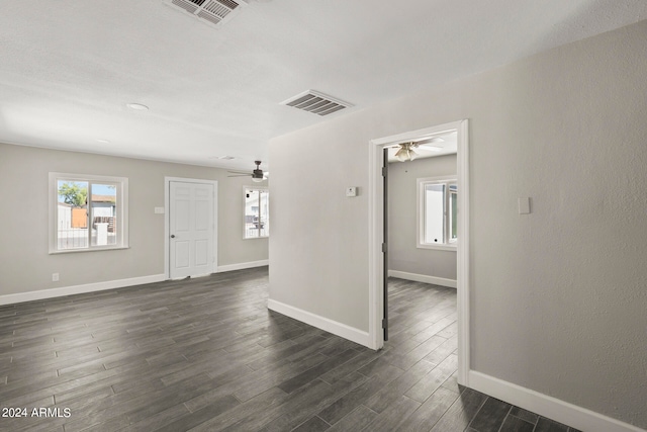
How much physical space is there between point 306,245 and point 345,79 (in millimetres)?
2133

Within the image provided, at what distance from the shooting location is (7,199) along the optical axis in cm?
482

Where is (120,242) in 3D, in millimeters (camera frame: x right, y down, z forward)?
(-4032, 523, 6012)

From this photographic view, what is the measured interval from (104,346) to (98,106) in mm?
2578

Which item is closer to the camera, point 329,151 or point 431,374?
point 431,374

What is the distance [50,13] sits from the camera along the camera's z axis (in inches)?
67.7

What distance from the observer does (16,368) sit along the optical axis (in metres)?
2.81

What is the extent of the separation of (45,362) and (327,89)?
12.3ft

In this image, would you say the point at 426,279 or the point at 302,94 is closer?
the point at 302,94

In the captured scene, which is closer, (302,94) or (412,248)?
(302,94)

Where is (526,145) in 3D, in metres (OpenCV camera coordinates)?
(1.48, -0.52, 2.20)

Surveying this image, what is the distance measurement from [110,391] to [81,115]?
297 cm

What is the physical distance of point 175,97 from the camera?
2969 mm

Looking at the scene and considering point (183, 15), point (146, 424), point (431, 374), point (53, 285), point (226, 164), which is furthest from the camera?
point (226, 164)

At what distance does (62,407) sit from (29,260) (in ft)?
13.3

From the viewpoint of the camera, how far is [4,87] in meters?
2.70

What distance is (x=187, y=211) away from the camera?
22.7ft

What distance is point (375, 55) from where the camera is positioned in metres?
2.18

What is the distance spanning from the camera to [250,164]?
23.1ft

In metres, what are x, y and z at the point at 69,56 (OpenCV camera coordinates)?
(-1.84, -1.15, 2.18)

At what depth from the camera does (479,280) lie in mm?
2428

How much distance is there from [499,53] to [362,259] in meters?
2.17

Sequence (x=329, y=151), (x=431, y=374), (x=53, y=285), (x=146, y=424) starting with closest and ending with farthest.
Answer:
(x=146, y=424)
(x=431, y=374)
(x=329, y=151)
(x=53, y=285)
